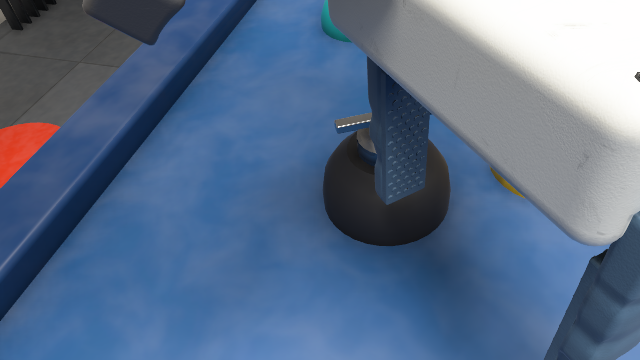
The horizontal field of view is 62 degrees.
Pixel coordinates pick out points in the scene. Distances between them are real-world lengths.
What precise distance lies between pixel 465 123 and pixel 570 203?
0.036 m

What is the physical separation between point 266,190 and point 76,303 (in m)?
0.125

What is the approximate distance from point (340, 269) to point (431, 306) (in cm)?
5.2

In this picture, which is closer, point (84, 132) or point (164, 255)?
point (164, 255)

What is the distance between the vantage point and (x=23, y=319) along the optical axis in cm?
28.5

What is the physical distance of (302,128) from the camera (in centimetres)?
37.7

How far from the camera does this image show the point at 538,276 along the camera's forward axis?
10.89 inches

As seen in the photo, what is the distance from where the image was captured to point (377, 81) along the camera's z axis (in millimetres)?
203

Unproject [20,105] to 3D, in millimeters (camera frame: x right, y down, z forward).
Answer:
(-1120, -279, 1982)

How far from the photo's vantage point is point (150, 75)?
1.317 feet

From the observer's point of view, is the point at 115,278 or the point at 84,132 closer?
the point at 115,278

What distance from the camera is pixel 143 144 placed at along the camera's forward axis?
38.0 centimetres

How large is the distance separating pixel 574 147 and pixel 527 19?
0.030 m

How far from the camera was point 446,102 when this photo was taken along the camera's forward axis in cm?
14.5

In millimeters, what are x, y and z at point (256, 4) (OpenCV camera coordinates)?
(-61, -170, 513)

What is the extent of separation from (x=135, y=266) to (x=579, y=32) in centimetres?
26.4

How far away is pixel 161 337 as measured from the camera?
271mm

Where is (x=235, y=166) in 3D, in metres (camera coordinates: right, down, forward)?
(-0.057, -0.009, 0.355)

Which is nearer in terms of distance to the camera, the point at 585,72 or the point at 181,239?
the point at 585,72

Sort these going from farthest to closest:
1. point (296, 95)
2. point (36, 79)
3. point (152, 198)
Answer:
1. point (36, 79)
2. point (296, 95)
3. point (152, 198)

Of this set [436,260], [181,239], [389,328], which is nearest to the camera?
[389,328]

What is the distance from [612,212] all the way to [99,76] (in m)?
2.211

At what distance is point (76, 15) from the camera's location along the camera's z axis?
8.061 ft
